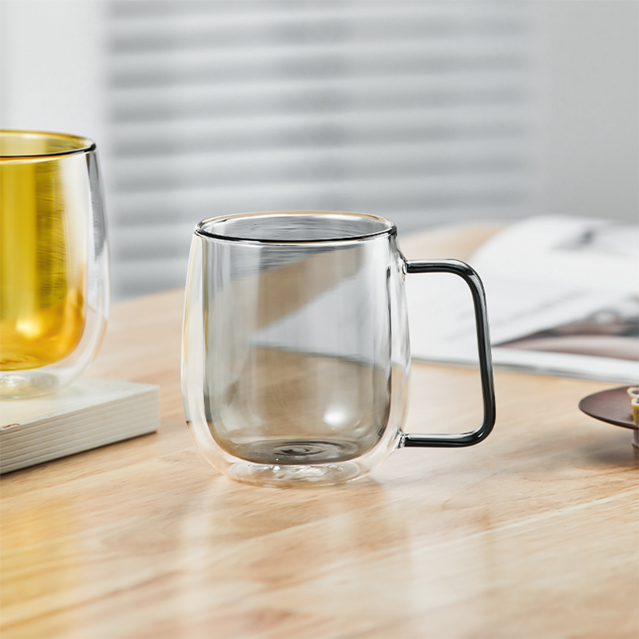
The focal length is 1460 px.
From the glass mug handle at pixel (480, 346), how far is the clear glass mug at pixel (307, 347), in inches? approx 3.0in
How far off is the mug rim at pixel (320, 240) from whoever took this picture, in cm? About 54.2cm.
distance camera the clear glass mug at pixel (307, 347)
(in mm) Depth: 545mm.
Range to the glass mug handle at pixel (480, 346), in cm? I'd estimate 57.7cm.
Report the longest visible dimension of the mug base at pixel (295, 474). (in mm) My estimate is 56mm.
